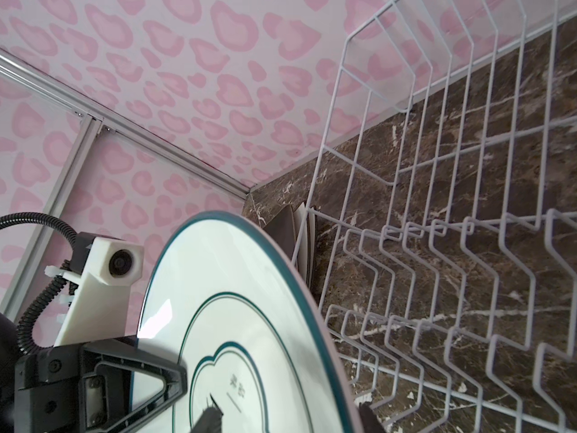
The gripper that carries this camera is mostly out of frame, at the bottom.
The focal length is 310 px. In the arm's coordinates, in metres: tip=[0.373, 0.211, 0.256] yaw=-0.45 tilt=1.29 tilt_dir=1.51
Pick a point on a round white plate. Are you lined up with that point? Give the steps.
Round white plate: at (230, 314)
Where the gripper would land if lowered straight down: (306, 426)
Error right in the picture ≈ -0.036 m
Error up in the picture ≈ 0.046 m
Picture right, in the arm's axes = (cos(yaw), sin(yaw)) = (cos(-0.45), sin(-0.45)) = (0.900, -0.435)
Picture up, in the arm's axes = (-sin(yaw), cos(yaw)) = (0.435, 0.900)
Move = error right × picture right + error up × picture up = -0.036 × (0.900, -0.435) + 0.046 × (0.435, 0.900) = (-0.012, 0.057) m
Target = tip + move = (0.373, 0.211) + (-0.012, 0.057) = (0.361, 0.268) m
Length of the move = √((-0.012)² + 0.057²) = 0.058 m
Lined up (within 0.02 m)? 0.058 ≥ 0.02, so no
